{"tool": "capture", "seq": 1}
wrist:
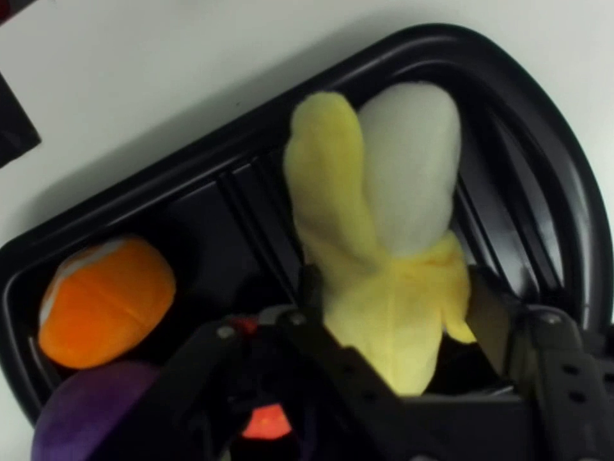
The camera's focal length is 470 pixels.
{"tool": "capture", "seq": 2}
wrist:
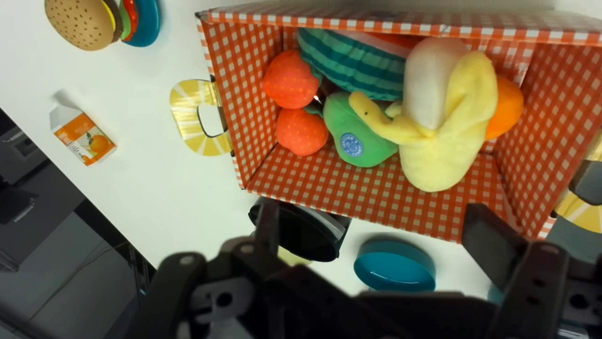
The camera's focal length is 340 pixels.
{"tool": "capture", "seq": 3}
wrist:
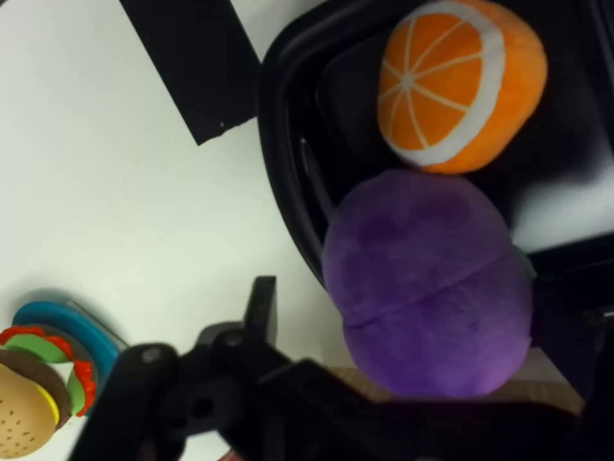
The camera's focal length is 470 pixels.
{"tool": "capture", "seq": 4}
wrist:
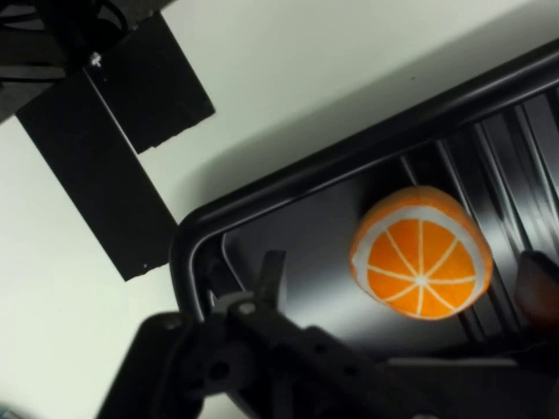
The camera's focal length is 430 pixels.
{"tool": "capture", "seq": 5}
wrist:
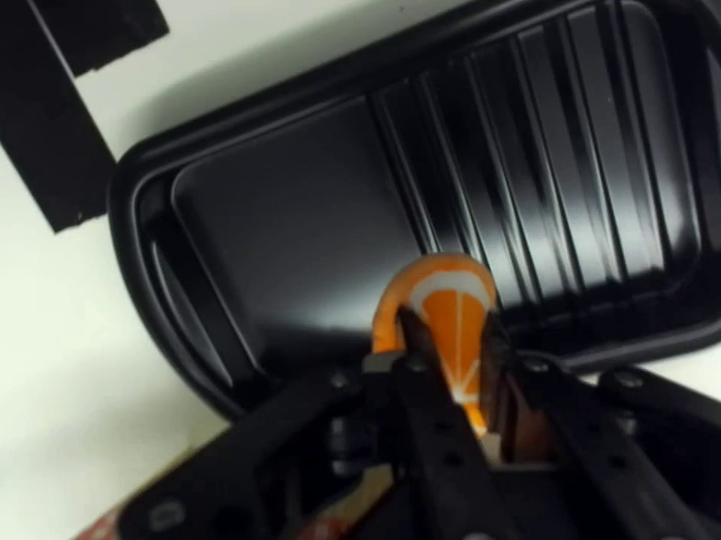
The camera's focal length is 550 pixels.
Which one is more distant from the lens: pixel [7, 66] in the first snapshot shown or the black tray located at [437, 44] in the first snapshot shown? Pixel [7, 66] in the first snapshot shown
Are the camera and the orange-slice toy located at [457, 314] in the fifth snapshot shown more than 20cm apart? Nope
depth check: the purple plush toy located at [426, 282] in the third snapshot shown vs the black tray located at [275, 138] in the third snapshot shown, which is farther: The black tray
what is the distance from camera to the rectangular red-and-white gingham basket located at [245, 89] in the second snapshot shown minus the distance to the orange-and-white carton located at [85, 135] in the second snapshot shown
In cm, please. -23.0cm
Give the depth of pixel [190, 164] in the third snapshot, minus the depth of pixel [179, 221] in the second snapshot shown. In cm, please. -43.4cm
